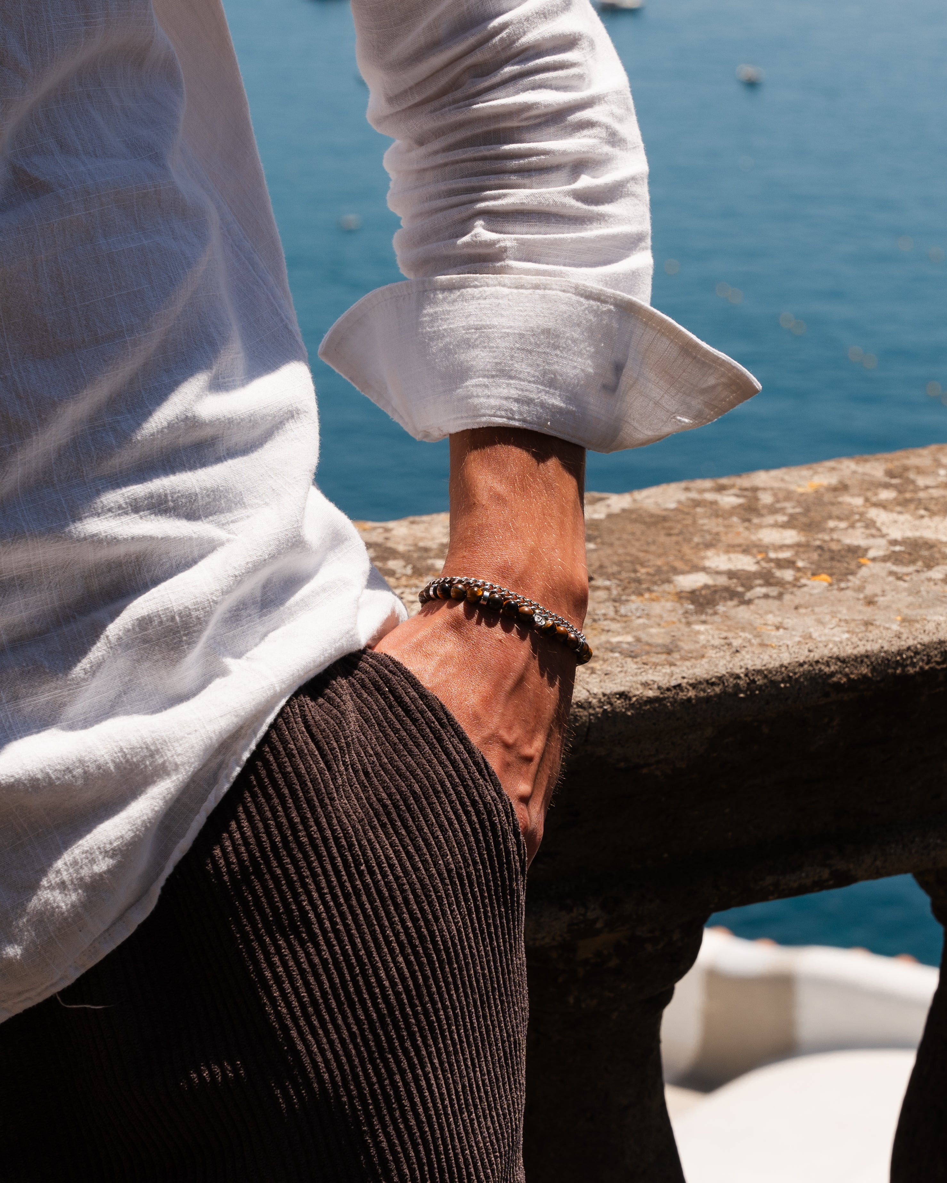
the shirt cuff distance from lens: 770 millimeters.
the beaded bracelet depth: 747 millimeters.
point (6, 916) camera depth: 641 millimeters.
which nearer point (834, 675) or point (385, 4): Point (385, 4).
